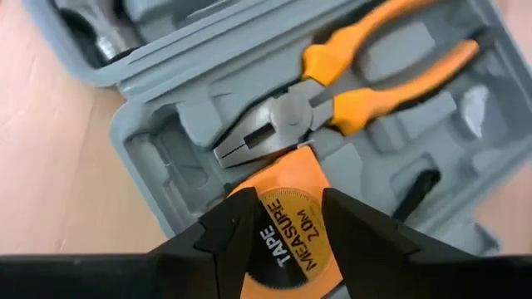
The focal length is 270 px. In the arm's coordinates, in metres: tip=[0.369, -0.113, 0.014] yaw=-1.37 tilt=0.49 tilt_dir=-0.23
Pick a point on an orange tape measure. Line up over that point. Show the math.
Orange tape measure: at (290, 226)
Spot straight below the gripper: (293, 198)
Offset right in the image ≈ -0.005 m
Offset up in the image ≈ -0.008 m
Image right, in the arm's axes = (cos(yaw), sin(yaw)) = (cos(-1.37), sin(-1.37)) = (0.199, -0.980)
Image up, in the arm's axes = (-sin(yaw), cos(yaw)) = (0.980, 0.199)
Move = offset right × image right + offset up × image up = -0.005 × (0.199, -0.980) + (-0.008) × (0.980, 0.199) = (-0.009, 0.003) m
New position = tip + move = (0.369, -0.113) + (-0.009, 0.003) = (0.360, -0.110) m
Distance to move = √((-0.009)² + 0.003²) = 0.009 m
Lined up to begin with (within 0.02 m)? 0.009 < 0.02, so yes
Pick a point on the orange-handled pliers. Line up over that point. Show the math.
Orange-handled pliers: at (353, 108)
Spot straight below the gripper: (293, 198)
Offset right in the image ≈ 0.026 m
Offset up in the image ≈ 0.038 m
Image right, in the arm's axes = (cos(yaw), sin(yaw)) = (cos(-1.37), sin(-1.37)) = (0.199, -0.980)
Image up, in the arm's axes = (-sin(yaw), cos(yaw)) = (0.980, 0.199)
Move = offset right × image right + offset up × image up = 0.026 × (0.199, -0.980) + 0.038 × (0.980, 0.199) = (0.042, -0.018) m
New position = tip + move = (0.369, -0.113) + (0.042, -0.018) = (0.411, -0.131) m
Distance to move = √(0.042² + (-0.018)²) = 0.046 m
Lined up to begin with (within 0.02 m)? 0.046 ≥ 0.02, so no
